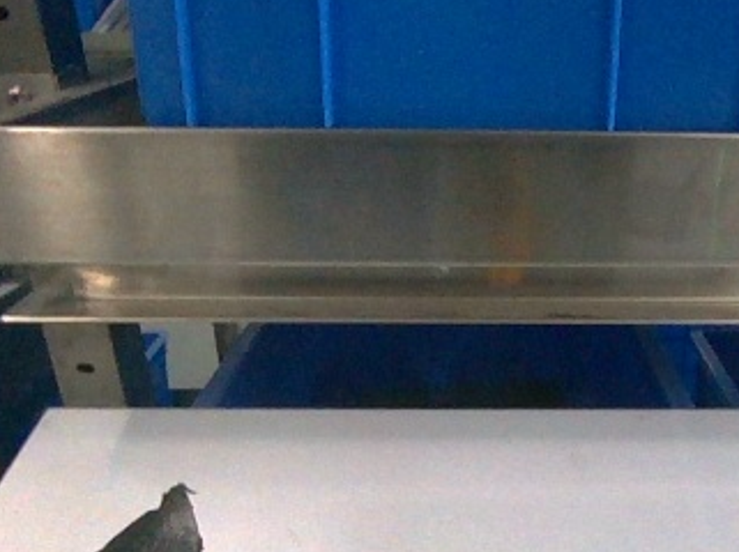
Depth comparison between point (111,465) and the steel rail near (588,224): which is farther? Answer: point (111,465)
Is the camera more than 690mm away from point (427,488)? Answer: No.
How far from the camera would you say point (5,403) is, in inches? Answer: 27.8
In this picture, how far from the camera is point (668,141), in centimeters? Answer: 42.2
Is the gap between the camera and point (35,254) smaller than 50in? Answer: Yes.
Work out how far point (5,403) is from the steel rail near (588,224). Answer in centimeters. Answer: 46.7
